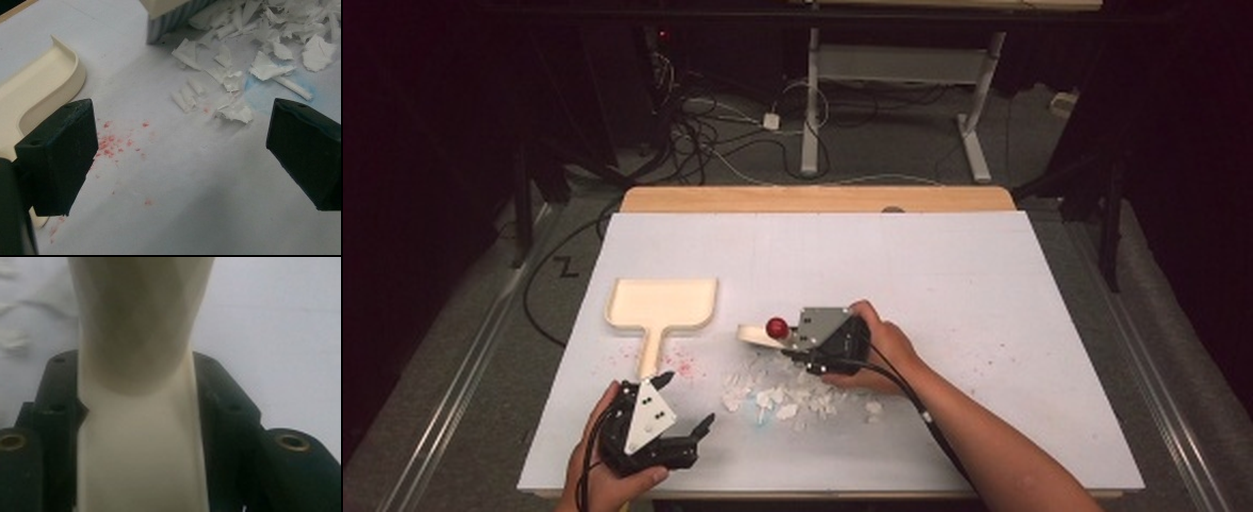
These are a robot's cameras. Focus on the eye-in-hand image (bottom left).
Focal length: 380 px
Question: What's the range from the camera to pixel (168, 511) (metres)?
Answer: 0.074

Question: Tell me how far into the scene pixel (154, 332) sits, measured from the camera. Answer in metres.
Answer: 0.078

Question: How far off is pixel (154, 332) from pixel (305, 280) (metres)?
Answer: 0.222

Question: What's the camera depth reading for pixel (55, 308) (metres)?
Answer: 0.164

Question: How far does pixel (305, 280) lie from the point of view of this shot (metres)?
Answer: 0.271

